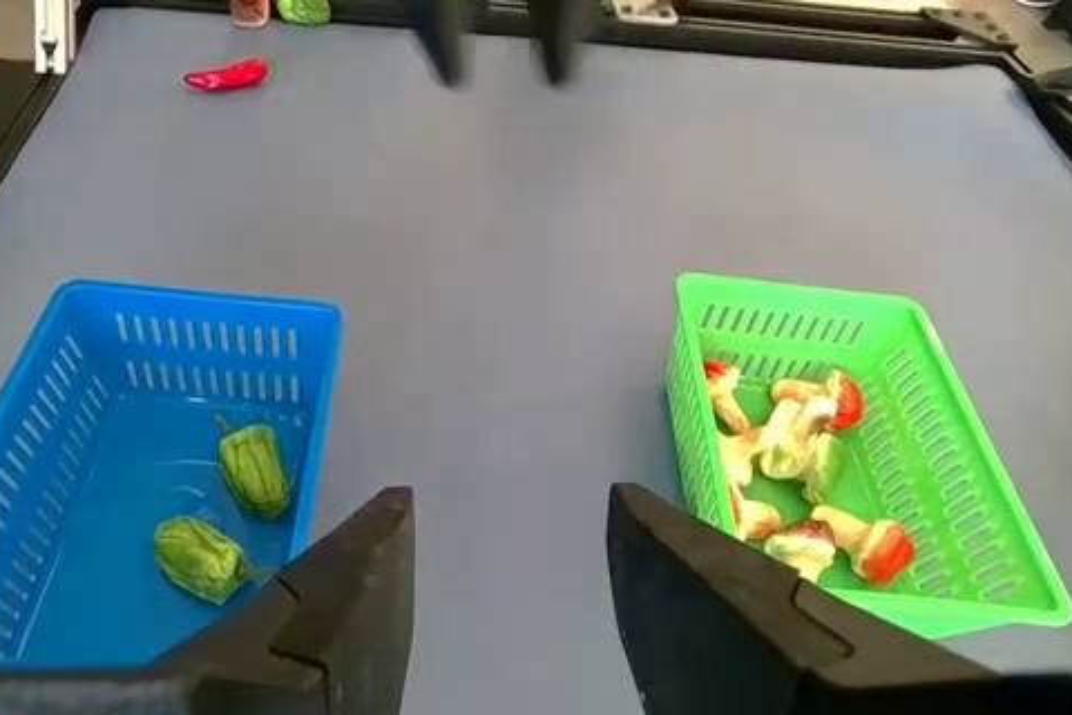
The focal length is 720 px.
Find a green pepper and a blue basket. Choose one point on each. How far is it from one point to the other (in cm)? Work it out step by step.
Green pepper: pixel (253, 472), depth ≈ 27.9 cm
Blue basket: pixel (34, 588), depth ≈ 26.0 cm
Offset across the image ≈ 8.5 cm
Depth offset = 27.9 − 26.0 = 1.9 cm
Straight-line distance = √(offset across the image² + depth offset²) = √(8.5² + 1.9²) = 8.7 cm
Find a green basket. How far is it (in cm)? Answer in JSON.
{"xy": [793, 331], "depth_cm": 33.6}
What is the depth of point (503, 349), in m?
0.36
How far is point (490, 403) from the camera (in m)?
0.34
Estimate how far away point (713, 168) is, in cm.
48.1
